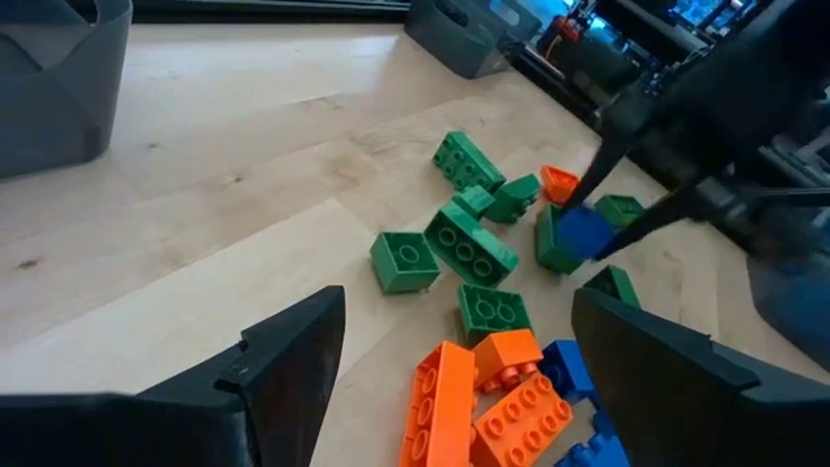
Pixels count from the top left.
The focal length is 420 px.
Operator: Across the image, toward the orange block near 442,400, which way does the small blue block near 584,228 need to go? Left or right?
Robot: left
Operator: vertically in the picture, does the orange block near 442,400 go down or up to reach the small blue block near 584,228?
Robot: up
